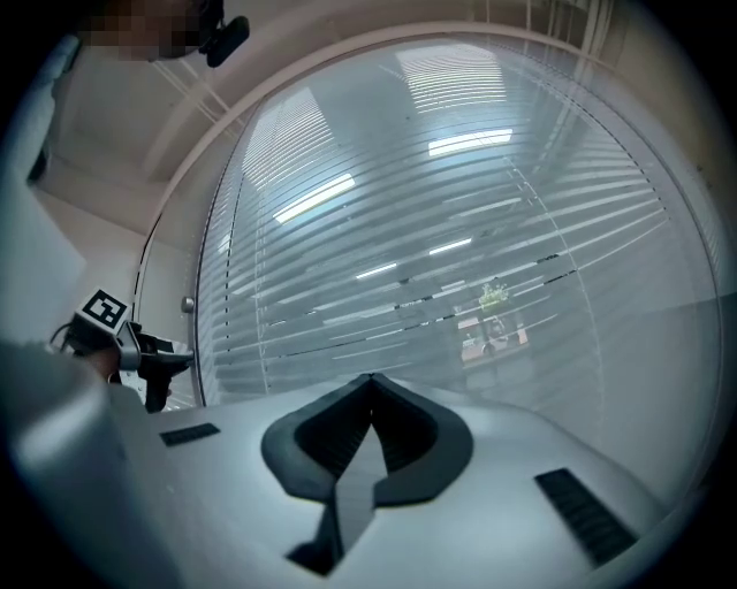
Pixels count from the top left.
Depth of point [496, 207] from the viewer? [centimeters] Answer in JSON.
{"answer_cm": 13}
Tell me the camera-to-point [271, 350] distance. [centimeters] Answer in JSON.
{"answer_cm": 18}
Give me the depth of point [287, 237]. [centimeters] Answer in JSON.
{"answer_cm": 20}
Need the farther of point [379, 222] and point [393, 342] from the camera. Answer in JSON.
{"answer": "point [379, 222]"}
